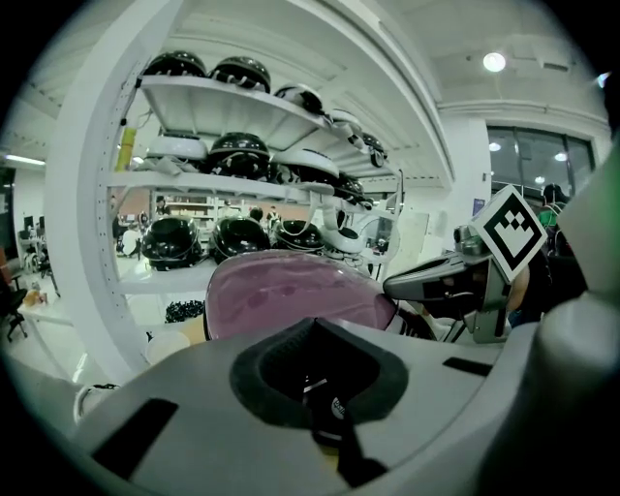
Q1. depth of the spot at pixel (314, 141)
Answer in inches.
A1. 35.4in

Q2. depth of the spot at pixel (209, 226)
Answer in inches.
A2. 165.6in

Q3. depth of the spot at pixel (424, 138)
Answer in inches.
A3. 54.8in

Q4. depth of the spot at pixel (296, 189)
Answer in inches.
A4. 26.2in

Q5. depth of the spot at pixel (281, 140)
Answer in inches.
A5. 36.4in

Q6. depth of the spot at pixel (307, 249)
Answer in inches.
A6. 33.9in

